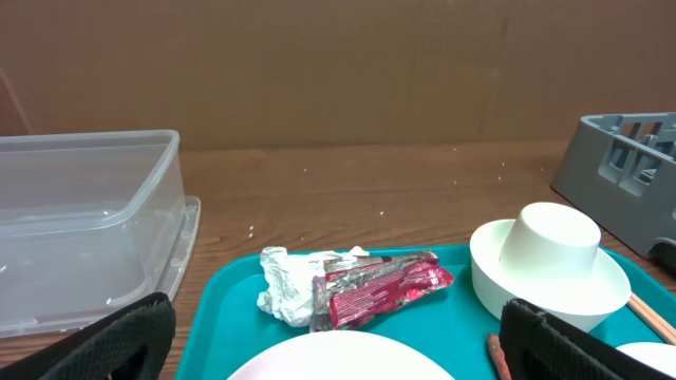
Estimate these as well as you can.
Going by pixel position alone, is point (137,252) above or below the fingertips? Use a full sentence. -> In the photo, point (137,252) is above the fingertips.
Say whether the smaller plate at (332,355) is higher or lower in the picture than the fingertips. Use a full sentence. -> In the picture, the smaller plate at (332,355) appears lower than the fingertips.
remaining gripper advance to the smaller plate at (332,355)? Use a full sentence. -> The forward offset of the smaller plate at (332,355) from the gripper's fingertips along the approach axis is 9 centimeters.
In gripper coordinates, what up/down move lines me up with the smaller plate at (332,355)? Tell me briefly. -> Move the gripper 13 centimeters down.
